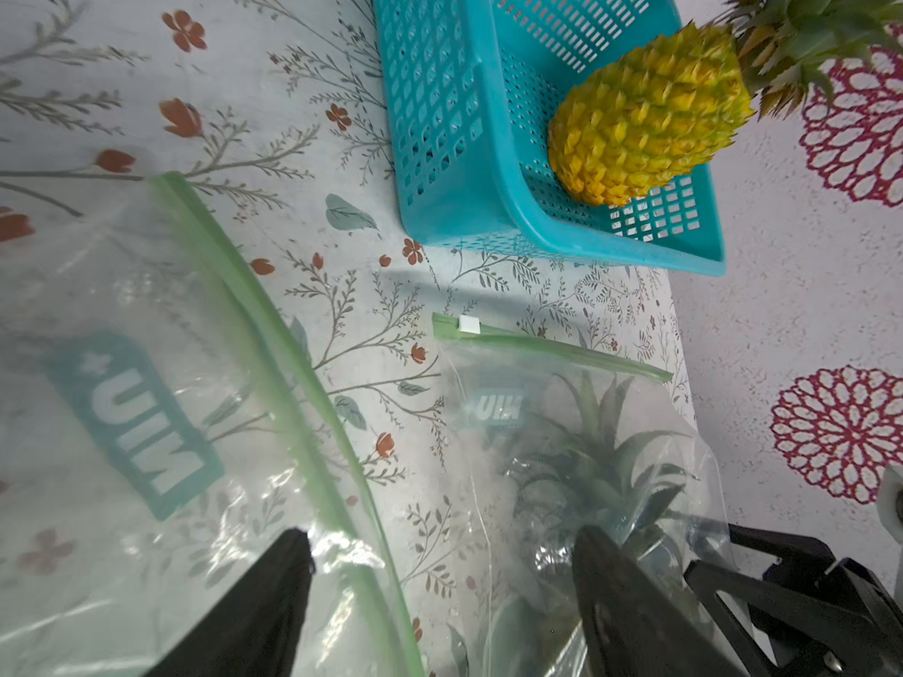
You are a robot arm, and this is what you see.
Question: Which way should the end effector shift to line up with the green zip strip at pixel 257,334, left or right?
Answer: left

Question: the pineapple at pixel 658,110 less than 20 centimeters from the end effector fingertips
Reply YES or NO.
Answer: NO

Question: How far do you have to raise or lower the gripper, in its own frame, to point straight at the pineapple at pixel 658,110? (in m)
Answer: up: 0.093 meters

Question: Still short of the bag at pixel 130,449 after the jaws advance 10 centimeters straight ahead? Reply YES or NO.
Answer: NO

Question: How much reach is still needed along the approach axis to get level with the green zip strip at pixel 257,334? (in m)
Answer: approx. 0.089 meters

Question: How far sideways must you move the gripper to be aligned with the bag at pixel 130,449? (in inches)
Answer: left: 4.5 inches

